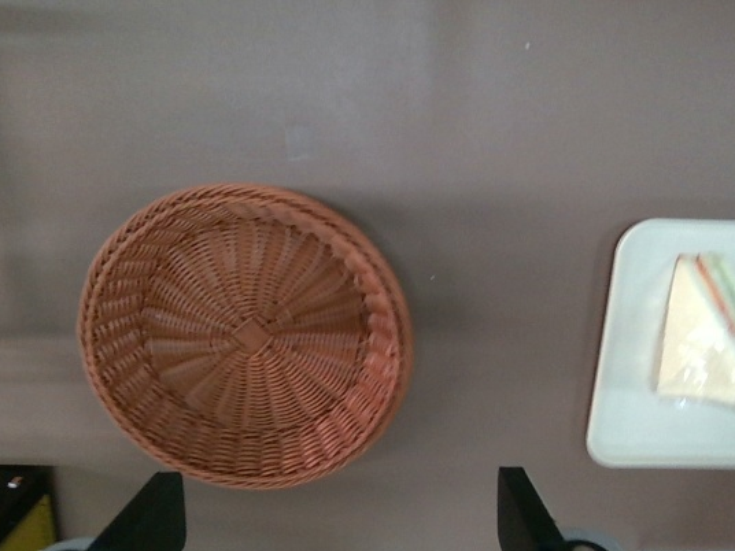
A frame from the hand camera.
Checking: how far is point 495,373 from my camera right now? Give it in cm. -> 54.4 cm
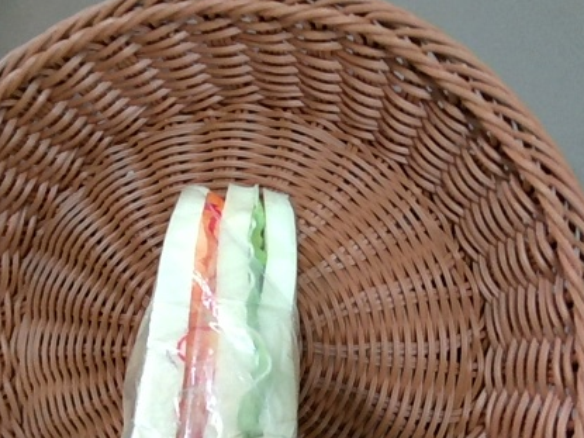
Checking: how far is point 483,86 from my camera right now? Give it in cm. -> 20.2 cm
